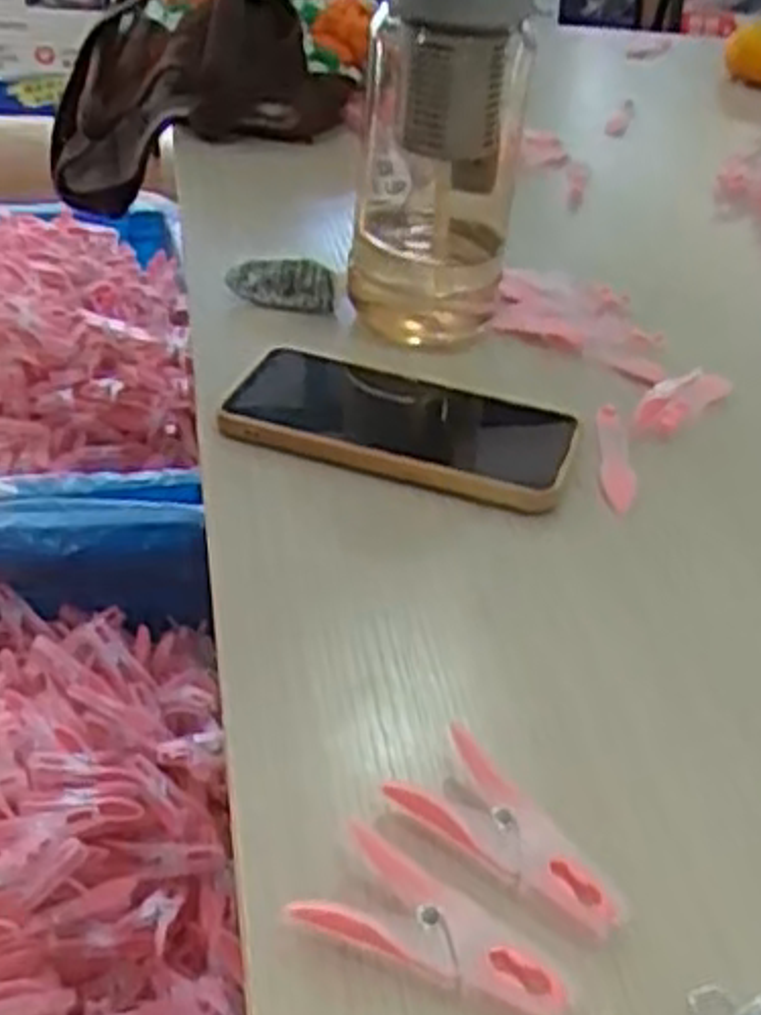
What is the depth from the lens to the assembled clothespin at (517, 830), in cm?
35.4
